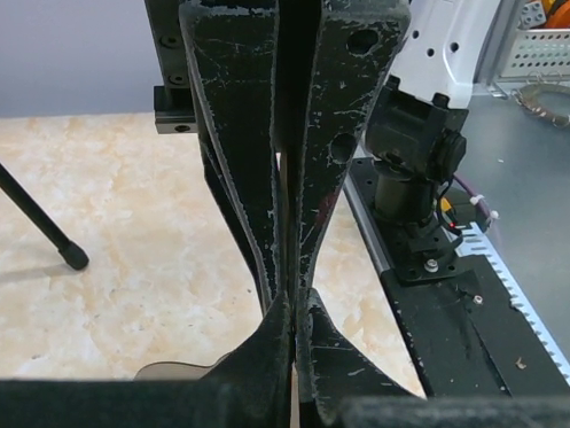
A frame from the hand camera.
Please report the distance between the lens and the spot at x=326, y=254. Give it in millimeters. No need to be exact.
500
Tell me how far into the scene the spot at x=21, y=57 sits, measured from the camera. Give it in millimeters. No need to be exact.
671
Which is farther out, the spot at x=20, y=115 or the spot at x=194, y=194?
spot at x=20, y=115
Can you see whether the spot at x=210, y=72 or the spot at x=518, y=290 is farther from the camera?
spot at x=518, y=290
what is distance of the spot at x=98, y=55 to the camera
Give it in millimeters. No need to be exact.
687
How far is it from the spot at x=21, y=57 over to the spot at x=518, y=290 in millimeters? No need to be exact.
672
